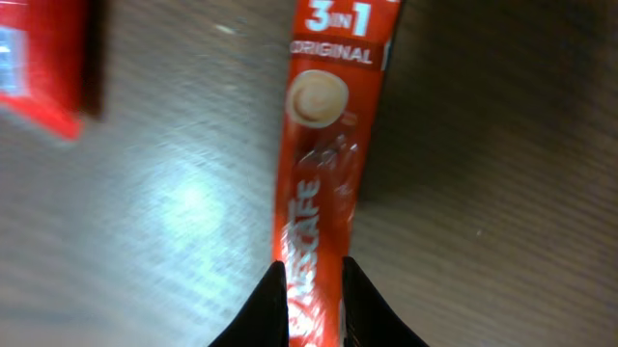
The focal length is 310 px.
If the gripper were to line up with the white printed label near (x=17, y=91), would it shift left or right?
left
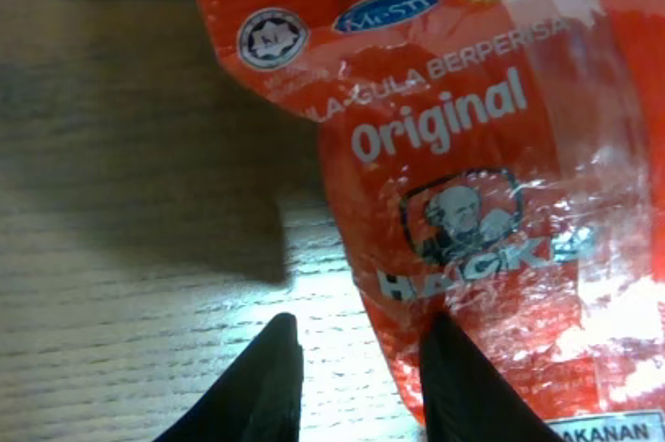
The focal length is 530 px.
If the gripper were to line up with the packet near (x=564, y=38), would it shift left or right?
right
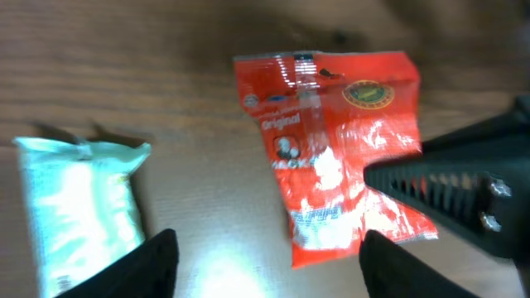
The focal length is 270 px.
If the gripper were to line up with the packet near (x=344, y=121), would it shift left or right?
right
